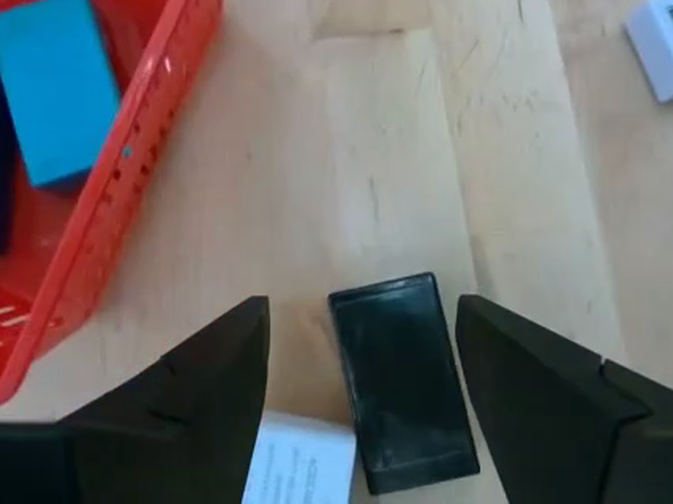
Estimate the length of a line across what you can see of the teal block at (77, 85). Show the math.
Physical size ≈ 3.5 cm
Edge pixels: (9, 106), (115, 74)
Apparent size = √((115 - 9)² + (106 - 74)²) = 111 px
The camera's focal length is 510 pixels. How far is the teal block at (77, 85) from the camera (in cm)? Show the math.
Distance from the camera = focal length · physical size / apparent size = 510 · 3.5 / 111 = 16.1 cm
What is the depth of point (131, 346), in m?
0.169
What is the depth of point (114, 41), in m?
0.184
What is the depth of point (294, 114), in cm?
18.2
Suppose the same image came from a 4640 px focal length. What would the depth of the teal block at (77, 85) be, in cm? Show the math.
Distance from the camera = focal length · physical size / apparent size = 4640 · 3.5 / 111 = 146.3 cm
